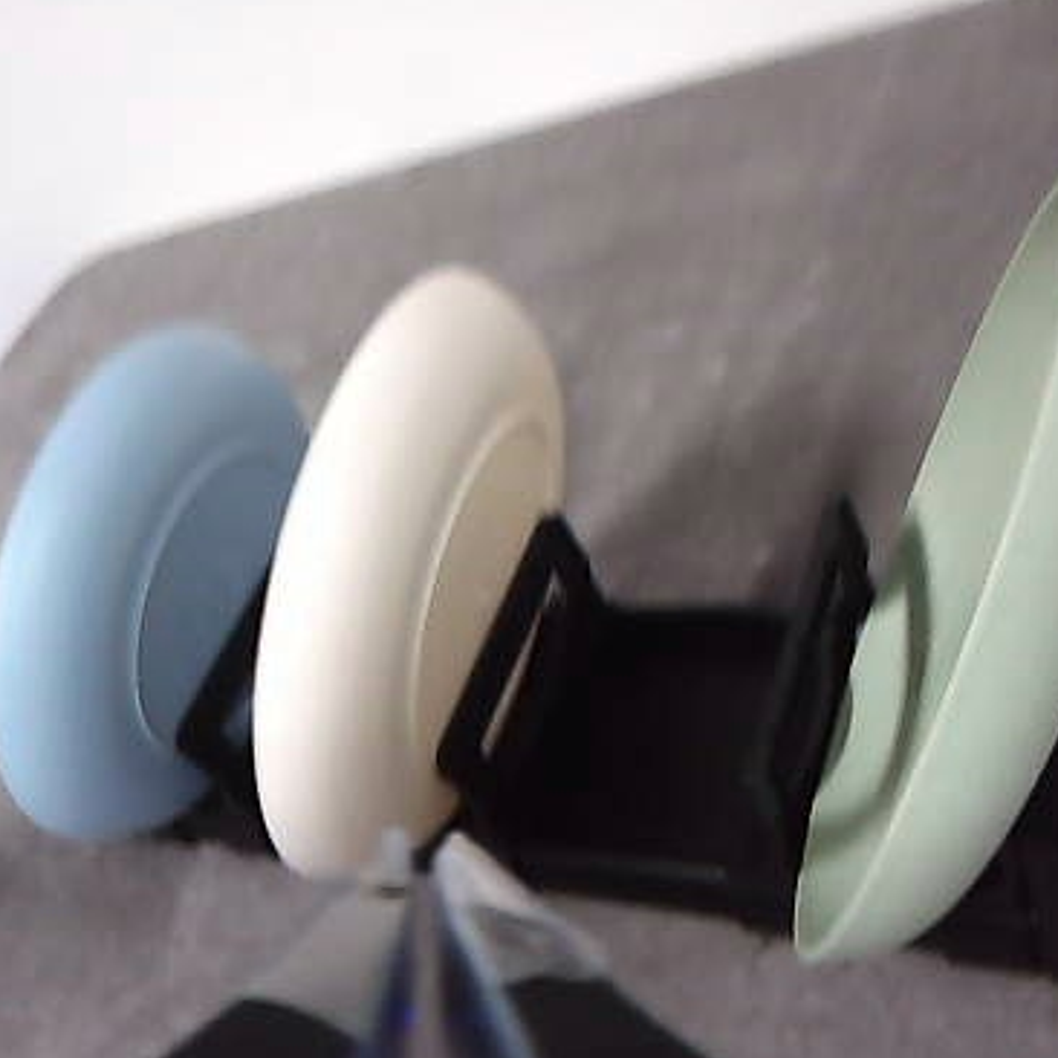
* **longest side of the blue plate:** 185mm
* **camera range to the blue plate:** 431mm
